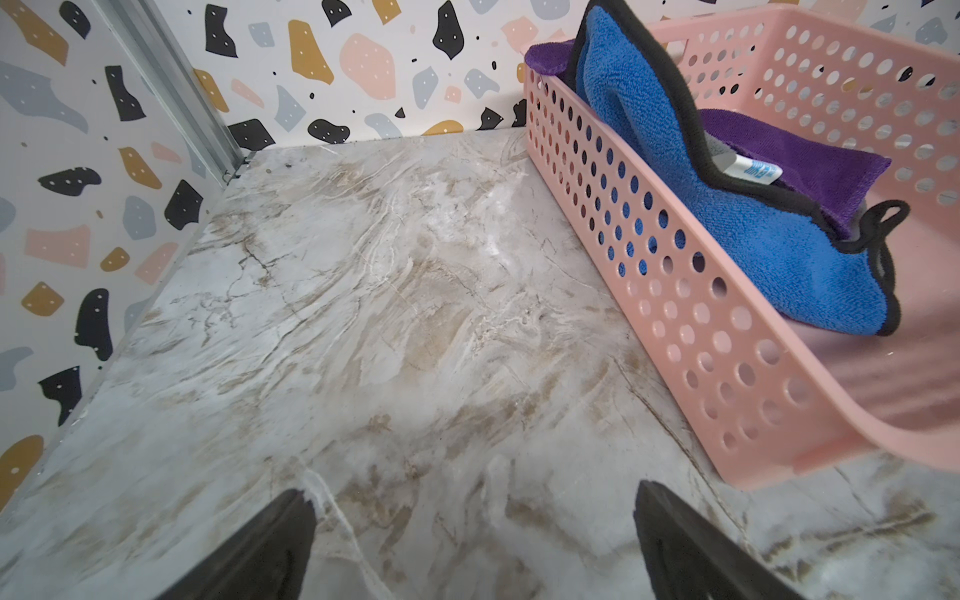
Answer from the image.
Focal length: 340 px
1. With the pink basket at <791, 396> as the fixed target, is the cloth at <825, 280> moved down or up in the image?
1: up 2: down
2
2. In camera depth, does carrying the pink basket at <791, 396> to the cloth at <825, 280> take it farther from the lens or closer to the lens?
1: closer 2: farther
2
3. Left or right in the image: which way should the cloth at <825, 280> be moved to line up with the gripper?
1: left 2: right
1
